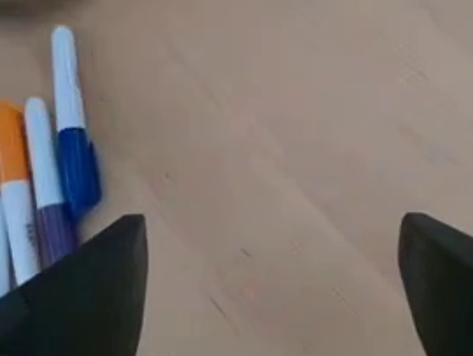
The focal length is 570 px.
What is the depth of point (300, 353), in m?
0.22
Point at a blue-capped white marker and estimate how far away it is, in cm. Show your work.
Pixel: (79, 170)
Edge pixels: (57, 29), (85, 212)
Span in pixels = sqrt((85 - 57)^2 + (212 - 29)^2) = 185 px
Physical span: about 8.5 cm
Distance = focal length * physical span / span in pixels = 570 * 8.5 / 185 = 26.2 cm
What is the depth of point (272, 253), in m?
0.23
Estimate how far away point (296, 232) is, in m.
0.23
